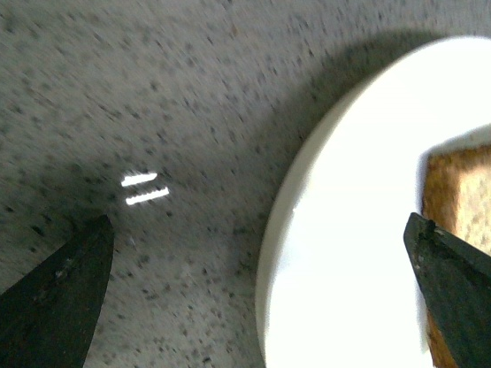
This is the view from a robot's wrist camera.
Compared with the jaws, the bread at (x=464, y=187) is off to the right.
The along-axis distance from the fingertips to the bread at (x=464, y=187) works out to 4cm.
